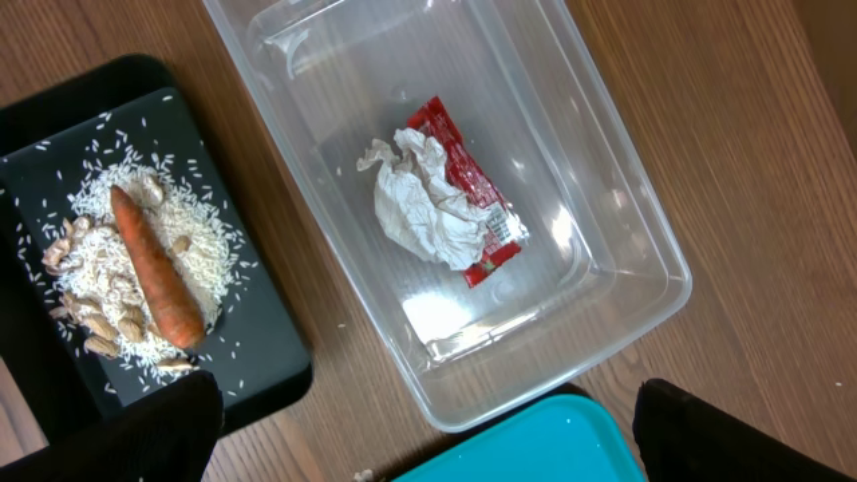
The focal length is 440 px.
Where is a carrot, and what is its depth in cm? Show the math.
Location: (174, 307)
Endpoints: (111, 204), (194, 344)
Span in the image = sqrt((194 - 111)**2 + (344 - 204)**2) = 163 px
Real span ~ 11.9 cm
Distance = focal length * real span / span in the image = 440 * 11.9 / 163 = 32.1 cm
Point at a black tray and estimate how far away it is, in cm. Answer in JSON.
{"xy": [126, 89], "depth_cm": 32.0}
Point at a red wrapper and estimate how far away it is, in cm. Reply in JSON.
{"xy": [430, 121], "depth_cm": 30.3}
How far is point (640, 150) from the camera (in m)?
0.37
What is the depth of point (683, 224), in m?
0.38
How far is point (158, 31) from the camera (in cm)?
33.7
